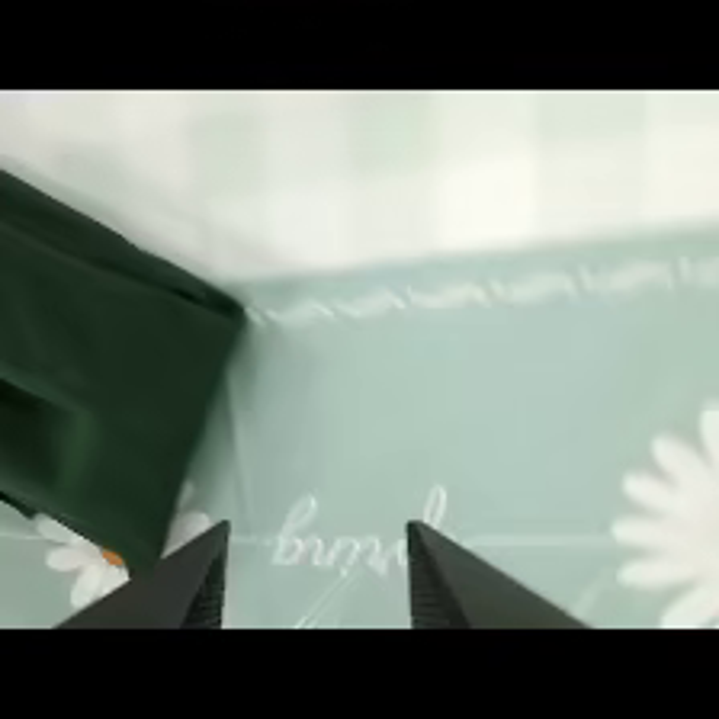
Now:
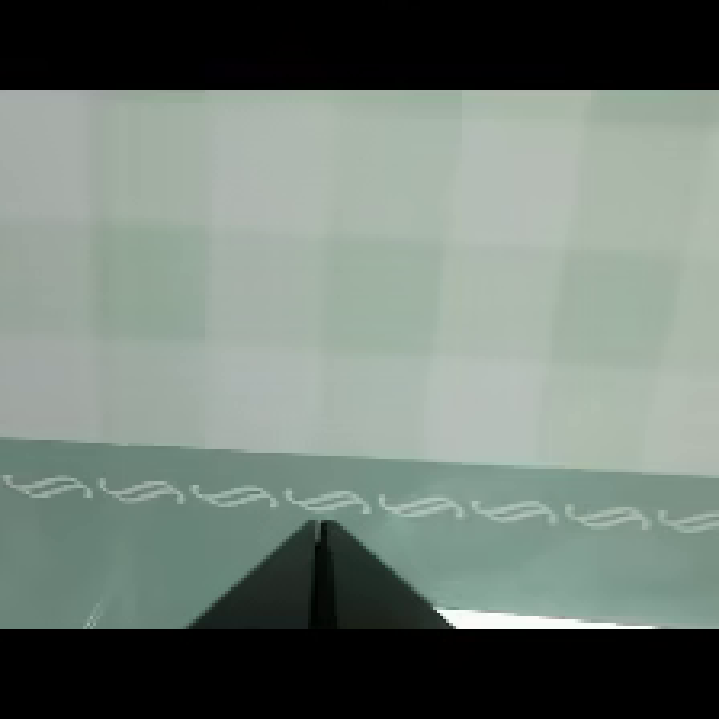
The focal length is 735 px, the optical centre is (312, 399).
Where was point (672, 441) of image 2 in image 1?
out of view
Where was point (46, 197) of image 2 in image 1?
[167, 108]
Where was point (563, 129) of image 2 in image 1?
out of view
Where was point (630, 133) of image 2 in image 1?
out of view
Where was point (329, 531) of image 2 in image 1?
on the gripper
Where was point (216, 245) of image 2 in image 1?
[281, 117]
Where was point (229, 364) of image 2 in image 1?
[300, 213]
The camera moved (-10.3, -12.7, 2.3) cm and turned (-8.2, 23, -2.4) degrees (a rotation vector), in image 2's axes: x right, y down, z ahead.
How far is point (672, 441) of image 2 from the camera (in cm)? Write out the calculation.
Match in image 1: out of view, so can't triangulate
Estimated depth ~ 29.2 cm
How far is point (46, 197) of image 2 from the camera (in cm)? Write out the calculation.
Match in image 1: (167, 108)
Lens distortion: small
Without the rotation = (167, 108) rotated by (8.2, -23, 2.4) degrees = (-196, -110)
Shift in y = -110 - 197 = -307 px
Pixels from centre = -110 - 399 = -509 px
Depth = (focal length * move down - pixels from centre * move ahead) / shift = (735 * (-12.7) - (-509) * 2.3) / (-307) = (-9334.5 - (-1170.7)) / (-307) = -8163.8 / (-307) = 26.6 cm
